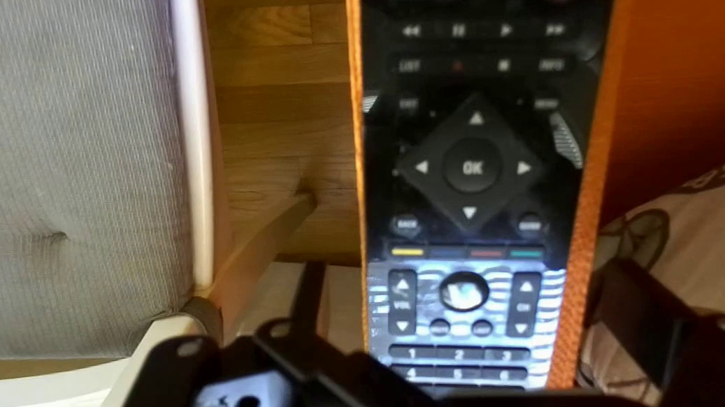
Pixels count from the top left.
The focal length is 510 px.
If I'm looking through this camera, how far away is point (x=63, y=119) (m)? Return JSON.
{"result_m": 0.359}
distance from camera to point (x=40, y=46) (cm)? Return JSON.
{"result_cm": 34.3}
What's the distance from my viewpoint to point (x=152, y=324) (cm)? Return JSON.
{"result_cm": 40.5}
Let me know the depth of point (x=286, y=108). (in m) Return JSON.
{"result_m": 0.846}
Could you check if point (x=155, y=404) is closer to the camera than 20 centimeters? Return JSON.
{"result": true}
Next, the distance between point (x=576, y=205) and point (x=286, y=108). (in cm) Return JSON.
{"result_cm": 73.2}
